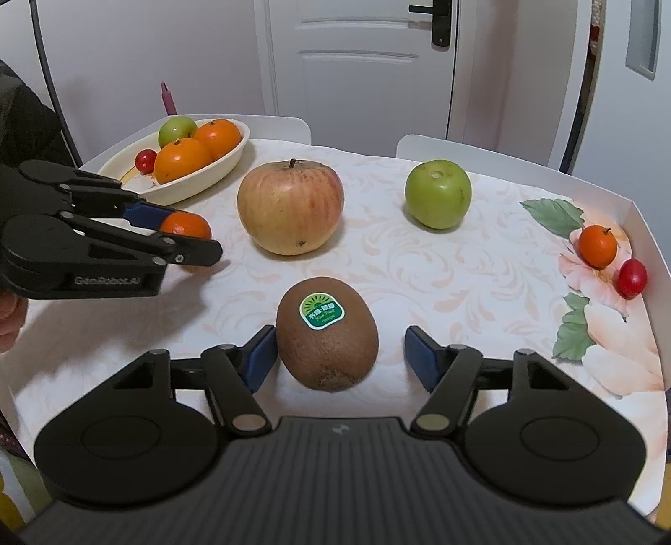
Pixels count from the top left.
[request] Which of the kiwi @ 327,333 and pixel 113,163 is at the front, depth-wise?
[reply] Weighing the kiwi @ 327,333 against pixel 113,163 for camera distance, the nearer is the kiwi @ 327,333.
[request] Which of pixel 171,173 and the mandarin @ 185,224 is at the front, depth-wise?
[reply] Weighing pixel 171,173 against the mandarin @ 185,224 for camera distance, the nearer is the mandarin @ 185,224.
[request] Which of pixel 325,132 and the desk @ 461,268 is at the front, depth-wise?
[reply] Weighing pixel 325,132 against the desk @ 461,268 for camera distance, the nearer is the desk @ 461,268.
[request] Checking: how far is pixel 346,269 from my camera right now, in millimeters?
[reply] The camera sees pixel 346,269 at a depth of 211 millimeters.
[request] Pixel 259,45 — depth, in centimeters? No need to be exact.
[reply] Along the camera's viewing axis, pixel 259,45 is 108 centimeters out.
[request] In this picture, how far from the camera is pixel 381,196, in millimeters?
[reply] The range from the camera to pixel 381,196 is 274 millimeters.
